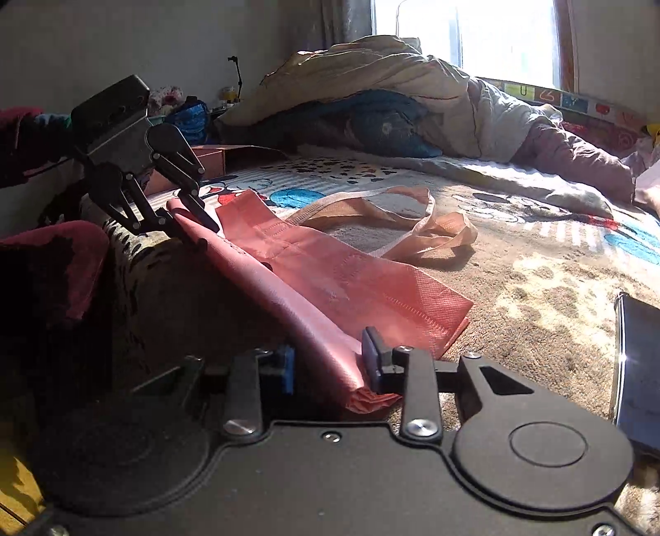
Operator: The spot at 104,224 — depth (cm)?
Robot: Depth: 44 centimeters.
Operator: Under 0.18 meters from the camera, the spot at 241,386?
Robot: Yes.
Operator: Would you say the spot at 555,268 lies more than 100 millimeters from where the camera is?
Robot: Yes.
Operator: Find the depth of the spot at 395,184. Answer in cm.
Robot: 52 centimeters or so.
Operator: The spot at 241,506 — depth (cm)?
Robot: Roughly 4 centimeters.
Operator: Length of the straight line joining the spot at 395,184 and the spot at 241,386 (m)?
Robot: They're about 0.50 meters apart.
